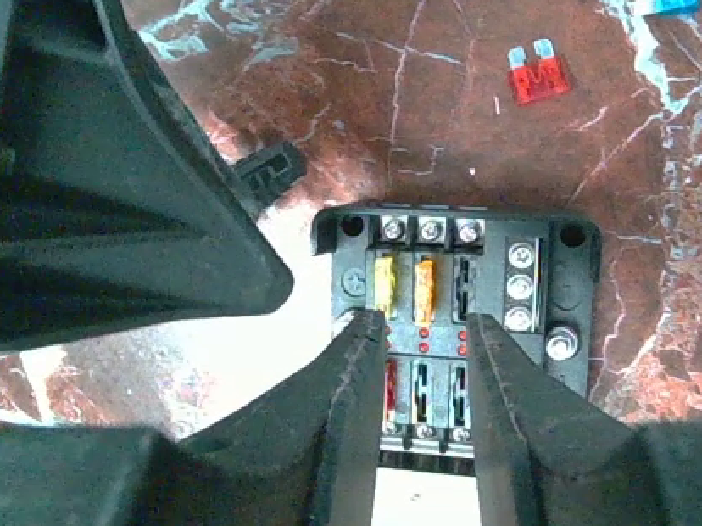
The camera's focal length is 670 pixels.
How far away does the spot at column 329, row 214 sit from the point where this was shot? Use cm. Approximately 21.1 cm
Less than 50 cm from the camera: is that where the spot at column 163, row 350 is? Yes
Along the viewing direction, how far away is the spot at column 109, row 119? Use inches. Approximately 5.4 in
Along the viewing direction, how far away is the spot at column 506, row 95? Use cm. Approximately 21.6 cm
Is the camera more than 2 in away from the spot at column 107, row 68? Yes
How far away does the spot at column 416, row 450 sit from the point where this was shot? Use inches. Approximately 8.6 in
